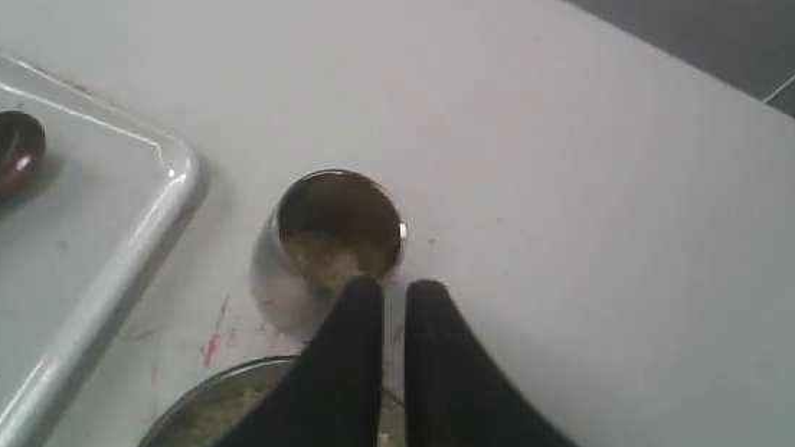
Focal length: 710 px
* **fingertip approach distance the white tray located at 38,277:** 21 cm
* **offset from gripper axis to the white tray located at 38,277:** left: 18 cm, down: 11 cm
